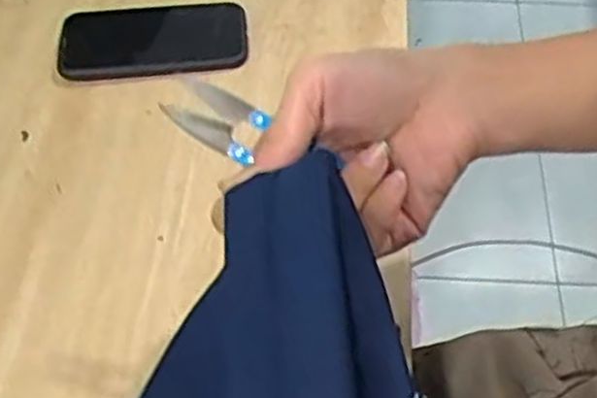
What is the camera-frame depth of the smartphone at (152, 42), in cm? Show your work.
Opposite edges: (57, 50), (248, 35)
Actual span parallel to the image plane ≈ 16.0 cm
Apparent span = √((248 - 57)² + (50 - 35)²) = 192 px
Focal length ≈ 770 px
Depth = focal length × actual span / apparent span = 770 × 16.0 / 192 = 64.2 cm
